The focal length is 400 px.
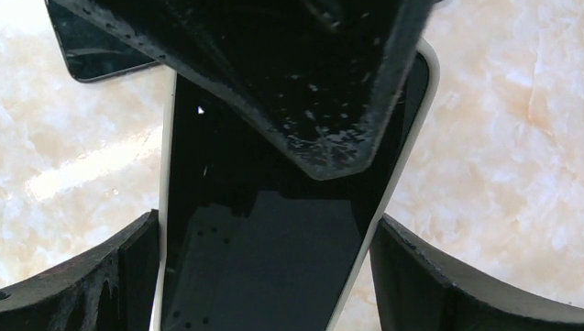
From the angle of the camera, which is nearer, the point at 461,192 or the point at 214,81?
the point at 214,81

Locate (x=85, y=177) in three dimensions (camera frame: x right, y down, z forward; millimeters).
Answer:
(-155, 9, 291)

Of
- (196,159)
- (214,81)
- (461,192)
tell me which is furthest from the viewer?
(461,192)

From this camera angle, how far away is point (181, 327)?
15.9cm

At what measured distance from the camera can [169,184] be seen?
0.124 meters

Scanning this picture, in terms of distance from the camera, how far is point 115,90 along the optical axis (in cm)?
28.9

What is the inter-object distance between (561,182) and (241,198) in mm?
336

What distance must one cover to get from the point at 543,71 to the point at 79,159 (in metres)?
0.381

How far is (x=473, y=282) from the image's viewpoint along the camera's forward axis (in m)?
0.085

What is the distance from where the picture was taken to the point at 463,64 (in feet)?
1.074

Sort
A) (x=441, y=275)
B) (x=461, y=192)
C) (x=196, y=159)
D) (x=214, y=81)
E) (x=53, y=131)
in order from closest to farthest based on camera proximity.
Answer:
(x=214, y=81)
(x=441, y=275)
(x=196, y=159)
(x=53, y=131)
(x=461, y=192)

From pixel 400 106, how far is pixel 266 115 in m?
0.058

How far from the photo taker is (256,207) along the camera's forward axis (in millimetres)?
129

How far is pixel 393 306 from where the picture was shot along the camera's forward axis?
0.116 m

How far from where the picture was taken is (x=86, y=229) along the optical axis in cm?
29.4

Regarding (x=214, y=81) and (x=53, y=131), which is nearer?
(x=214, y=81)

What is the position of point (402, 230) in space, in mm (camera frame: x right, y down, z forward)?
(34, 20, 124)

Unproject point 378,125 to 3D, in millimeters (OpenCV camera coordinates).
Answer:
(15, -7, 68)

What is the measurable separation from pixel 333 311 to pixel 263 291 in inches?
1.18

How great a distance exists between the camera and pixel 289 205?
0.129 m

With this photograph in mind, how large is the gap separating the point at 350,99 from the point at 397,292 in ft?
0.241

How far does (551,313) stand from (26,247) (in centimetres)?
33.2

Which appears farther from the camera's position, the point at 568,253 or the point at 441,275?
the point at 568,253
